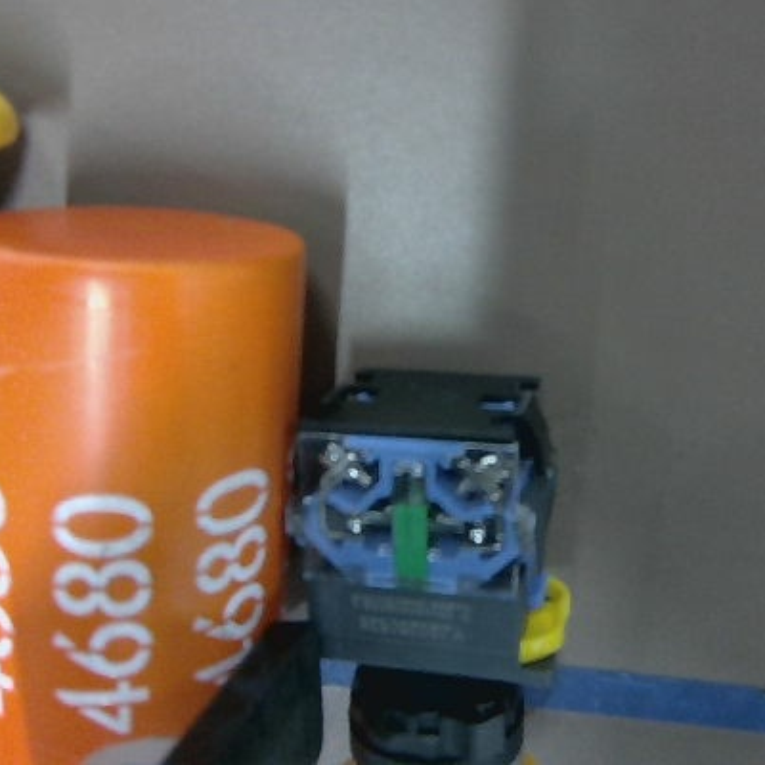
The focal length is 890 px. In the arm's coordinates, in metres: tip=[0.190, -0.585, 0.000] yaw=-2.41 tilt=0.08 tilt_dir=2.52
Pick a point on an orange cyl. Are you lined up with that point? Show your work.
Orange cyl: pixel (127, 335)
Where the gripper would land: (573, 607)
Offset right in the picture: about -0.058 m
Offset up in the picture: about 0.064 m
Picture right, in the arm's axes = (cos(yaw), sin(yaw)) = (cos(-2.41), sin(-2.41)) = (-0.744, -0.668)
Picture up, in the arm's axes = (-sin(yaw), cos(yaw)) = (0.668, -0.744)
Move = offset right * picture right + offset up * picture up = -0.058 * (-0.744, -0.668) + 0.064 * (0.668, -0.744) = (0.086, -0.009) m
Goal = tip + move = (0.190, -0.585) + (0.086, -0.009) = (0.276, -0.594) m
Length of the move = sqrt(0.086^2 + (-0.009)^2) = 0.086 m
Lined up (within 0.02 m)? 0.086 >= 0.02, so no
